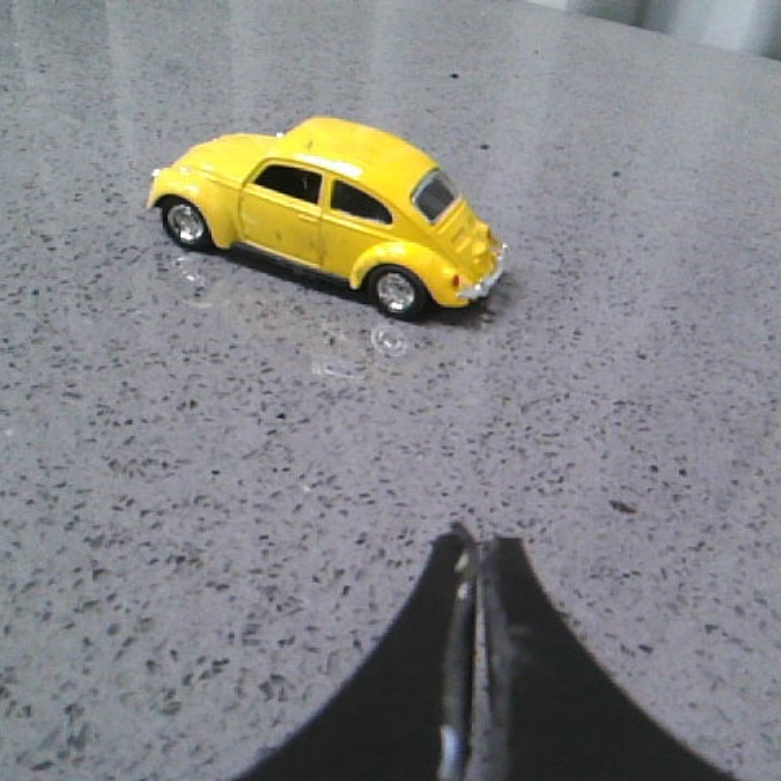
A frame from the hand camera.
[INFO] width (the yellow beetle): 46 mm
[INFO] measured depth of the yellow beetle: 225 mm
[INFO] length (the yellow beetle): 101 mm
